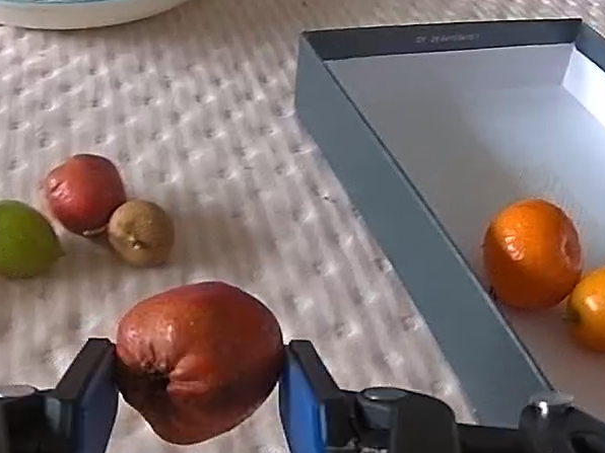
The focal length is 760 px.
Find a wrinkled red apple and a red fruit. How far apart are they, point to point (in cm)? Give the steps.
Wrinkled red apple: at (199, 353), depth ≈ 13.6 cm
Red fruit: at (80, 189), depth ≈ 27.3 cm
Gap in the image plane ≈ 5.2 cm
Depth gap = 27.3 − 13.6 = 13.7 cm
Distance = √(gap in the image plane² + depth gap²) = √(5.2² + 13.7²) = 14.7 cm
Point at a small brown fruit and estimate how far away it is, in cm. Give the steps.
Position in the image: (137, 229)
Opposite edges: (107, 233), (174, 233)
Size in pixels = 174 − 107 = 67 px
Real size ≈ 2.4 cm
Distance from the camera = focal length × real size ÷ size in pixels = 760 × 2.4 ÷ 67 = 27.2 cm
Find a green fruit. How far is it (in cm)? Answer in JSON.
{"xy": [12, 238], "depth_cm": 25.7}
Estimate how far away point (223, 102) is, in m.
0.37
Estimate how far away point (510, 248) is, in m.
0.25
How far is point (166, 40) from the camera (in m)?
0.42
